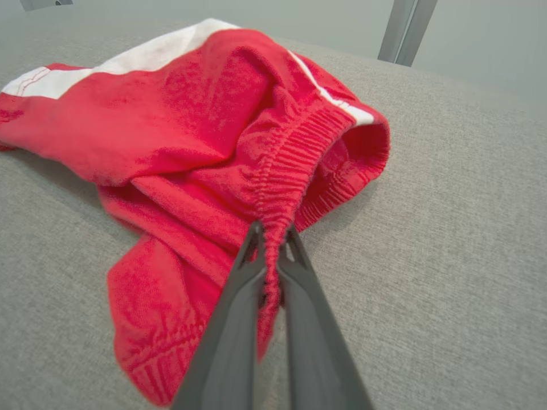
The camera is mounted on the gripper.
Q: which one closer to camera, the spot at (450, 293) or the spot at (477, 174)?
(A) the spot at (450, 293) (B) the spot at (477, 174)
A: (A)
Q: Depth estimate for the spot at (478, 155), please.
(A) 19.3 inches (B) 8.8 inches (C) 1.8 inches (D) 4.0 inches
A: (B)
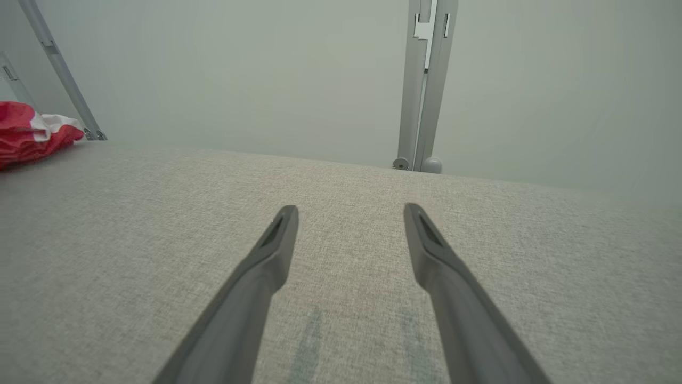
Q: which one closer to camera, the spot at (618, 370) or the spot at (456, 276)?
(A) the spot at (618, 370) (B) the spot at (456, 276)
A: (B)
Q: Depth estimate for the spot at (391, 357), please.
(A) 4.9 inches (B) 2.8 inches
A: (A)
